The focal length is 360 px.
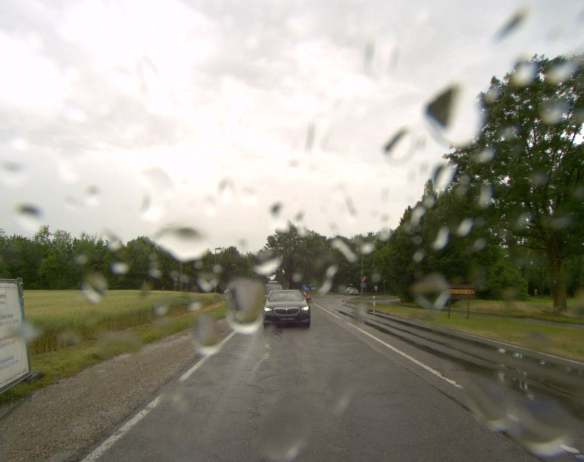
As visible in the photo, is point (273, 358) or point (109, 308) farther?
point (109, 308)

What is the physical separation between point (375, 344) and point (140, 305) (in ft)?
42.7

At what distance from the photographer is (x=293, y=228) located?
60360mm

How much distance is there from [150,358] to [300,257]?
53.8m

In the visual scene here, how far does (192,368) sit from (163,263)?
229 feet

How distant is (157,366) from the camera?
7.80 m

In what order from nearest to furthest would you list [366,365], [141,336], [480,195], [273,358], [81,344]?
[366,365], [273,358], [81,344], [141,336], [480,195]

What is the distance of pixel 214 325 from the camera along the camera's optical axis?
16060 mm

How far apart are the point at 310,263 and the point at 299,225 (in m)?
6.55

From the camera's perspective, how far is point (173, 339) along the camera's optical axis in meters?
12.1

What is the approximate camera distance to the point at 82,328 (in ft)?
37.9

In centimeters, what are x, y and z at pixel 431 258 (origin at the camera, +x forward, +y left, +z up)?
(2991, -1142, -241)

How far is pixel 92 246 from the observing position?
244ft

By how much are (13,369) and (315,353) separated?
247 inches

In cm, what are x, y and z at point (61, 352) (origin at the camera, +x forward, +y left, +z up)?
(1009, 701, -365)

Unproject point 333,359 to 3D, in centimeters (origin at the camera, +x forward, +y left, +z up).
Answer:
(786, -94, -295)

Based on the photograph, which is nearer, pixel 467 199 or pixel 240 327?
pixel 240 327

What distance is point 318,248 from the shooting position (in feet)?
212

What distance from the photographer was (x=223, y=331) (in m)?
13.8

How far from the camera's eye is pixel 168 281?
73140 mm

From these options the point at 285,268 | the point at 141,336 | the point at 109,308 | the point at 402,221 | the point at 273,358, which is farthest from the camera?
the point at 285,268

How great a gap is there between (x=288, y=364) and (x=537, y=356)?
636 centimetres

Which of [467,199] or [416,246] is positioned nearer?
[467,199]
